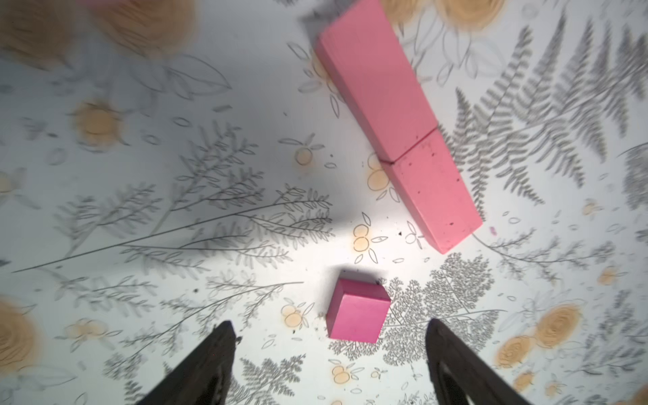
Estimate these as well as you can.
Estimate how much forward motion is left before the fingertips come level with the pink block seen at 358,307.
28 mm
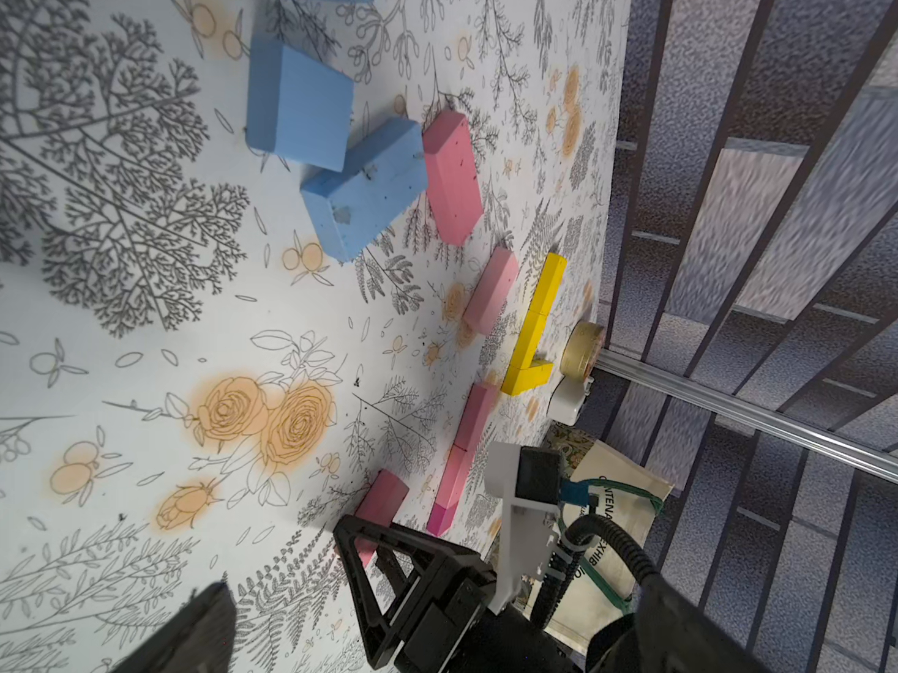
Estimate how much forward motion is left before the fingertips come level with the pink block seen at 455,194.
175 mm
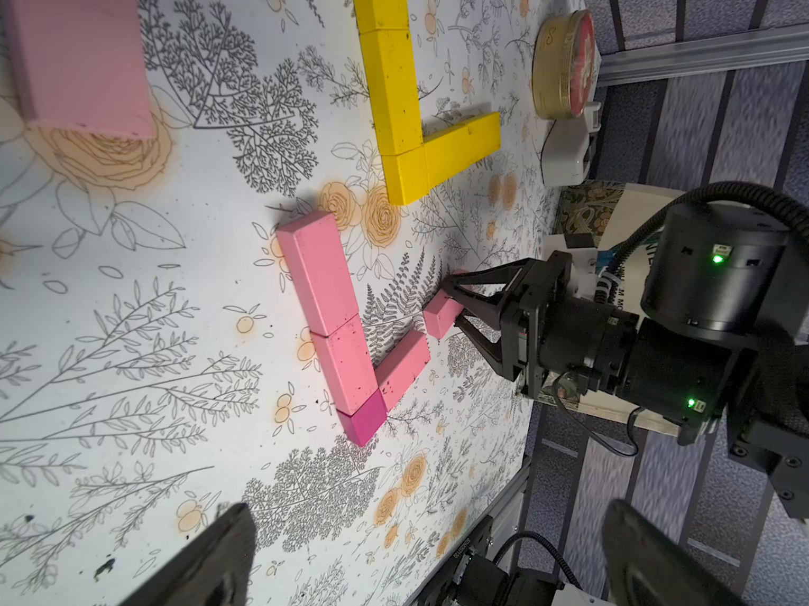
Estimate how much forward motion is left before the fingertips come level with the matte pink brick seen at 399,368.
163 mm
